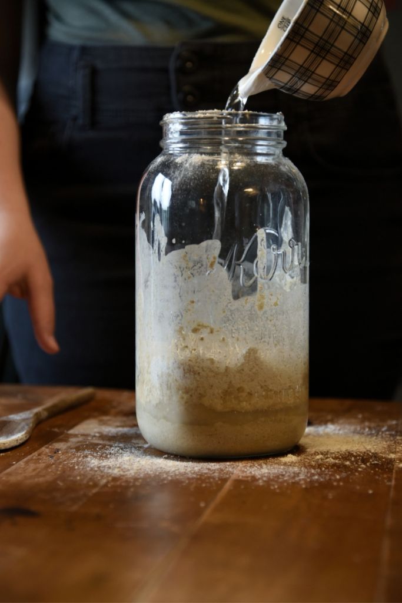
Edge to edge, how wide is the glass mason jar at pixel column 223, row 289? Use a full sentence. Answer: The span of the glass mason jar at pixel column 223, row 289 from edge to edge is 4.6 inches.
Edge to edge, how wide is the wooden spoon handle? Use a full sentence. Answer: The span of the wooden spoon handle from edge to edge is 0.5 inches.
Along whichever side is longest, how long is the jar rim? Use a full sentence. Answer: Measured along its longest side, the jar rim is about 3.2 inches.
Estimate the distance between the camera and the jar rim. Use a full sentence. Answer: In this image, the depth of the jar rim is roughly 31.4 inches.
